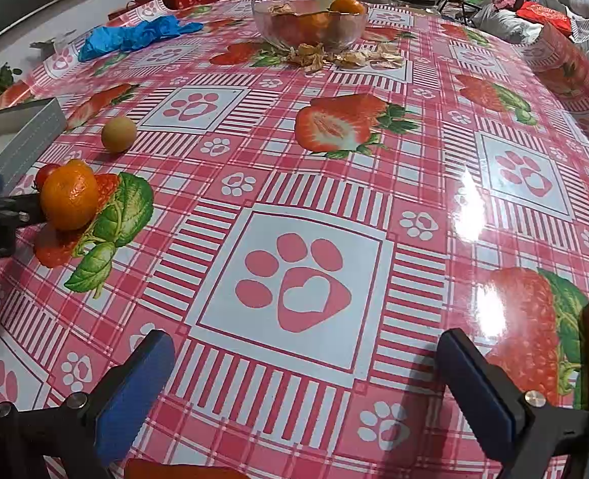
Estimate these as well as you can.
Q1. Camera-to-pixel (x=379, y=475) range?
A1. roughly 8.2 centimetres

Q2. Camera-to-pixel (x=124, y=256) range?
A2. roughly 14.1 centimetres

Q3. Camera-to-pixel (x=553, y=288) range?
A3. roughly 11.9 centimetres

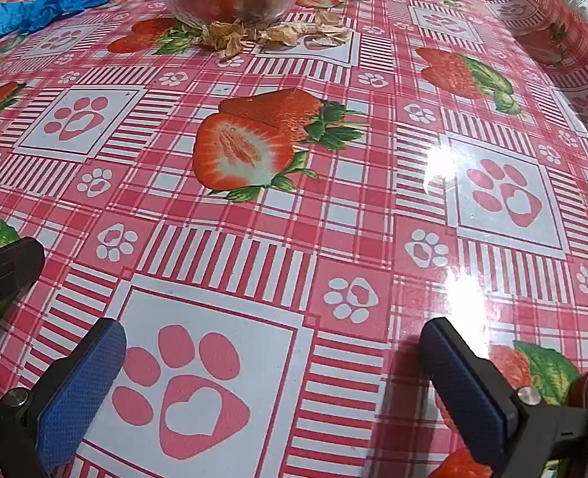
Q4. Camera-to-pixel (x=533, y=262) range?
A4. roughly 13.7 centimetres

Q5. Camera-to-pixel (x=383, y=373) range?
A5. roughly 11.0 centimetres

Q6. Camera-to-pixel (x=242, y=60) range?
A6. roughly 21.6 centimetres

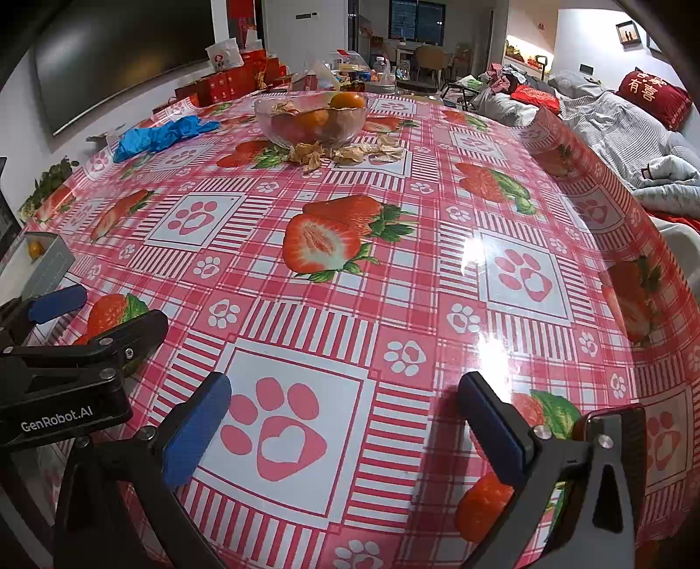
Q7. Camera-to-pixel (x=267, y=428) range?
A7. roughly 10.2 centimetres

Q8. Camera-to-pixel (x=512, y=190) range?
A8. roughly 21.9 centimetres

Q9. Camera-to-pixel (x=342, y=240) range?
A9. roughly 16.7 centimetres

